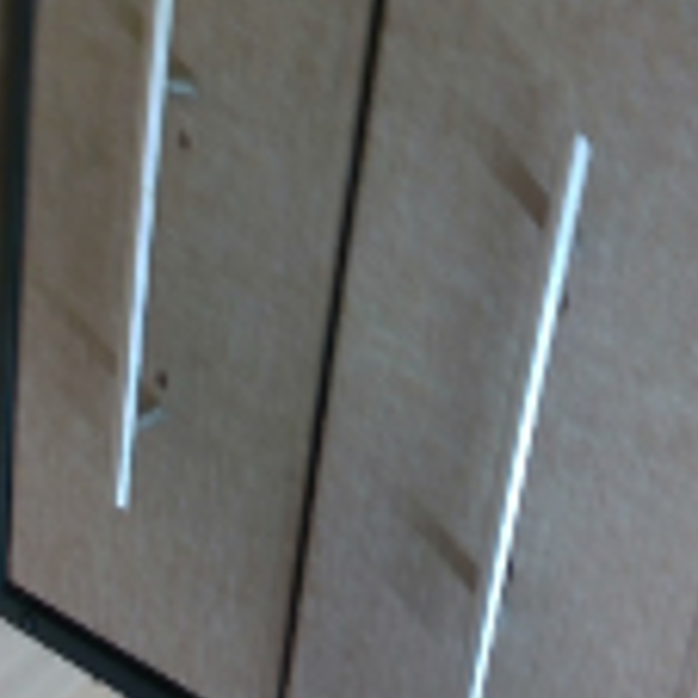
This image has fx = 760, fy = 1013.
The spot at pixel column 58, row 21 or the slim silver bar handles at column 528, row 429: which one is farther away from the camera? Use a full sentence.
=> Checking the spot at pixel column 58, row 21 against the slim silver bar handles at column 528, row 429, the farther from the camera turns out to be the spot at pixel column 58, row 21.
How much is the distance from the slim silver bar handles at column 528, row 429 to the spot at pixel column 608, row 262? Use a full sentence.
=> Measured in 3D, the distance from the slim silver bar handles at column 528, row 429 to the spot at pixel column 608, row 262 is 66 millimeters.
How far does the spot at pixel column 503, row 293 sit from the spot at pixel column 58, row 21? Use a full sentence.
=> A string stretched from the spot at pixel column 58, row 21 to the spot at pixel column 503, row 293 would measure 278 millimeters.
please estimate depth for the spot at pixel column 670, row 176
Use a full sentence.
=> The distance between the lens and the spot at pixel column 670, row 176 is 318 millimeters.
Can you tell how far the spot at pixel column 608, row 262 is from the camera? Use a full sentence.
=> Seen from the camera, the spot at pixel column 608, row 262 lies at a depth of 330 millimeters.
